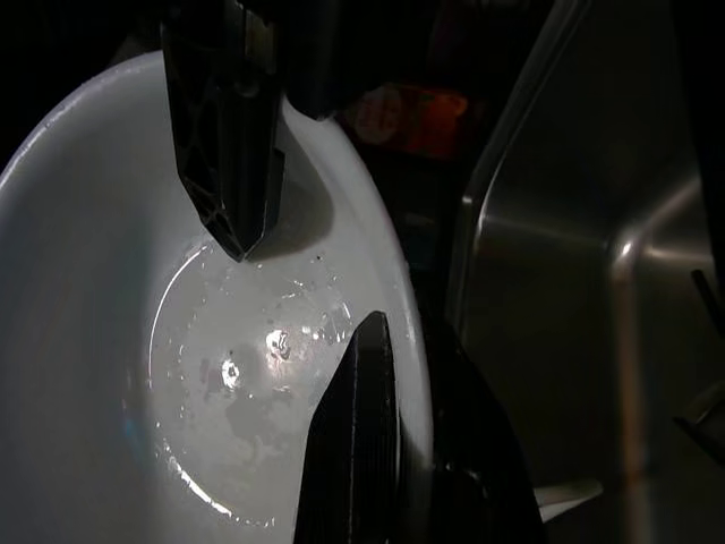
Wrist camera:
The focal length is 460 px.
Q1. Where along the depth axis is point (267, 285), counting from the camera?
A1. Around 131 millimetres.

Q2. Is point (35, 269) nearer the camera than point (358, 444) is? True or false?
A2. False.

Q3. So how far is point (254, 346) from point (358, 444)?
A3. Around 75 millimetres.

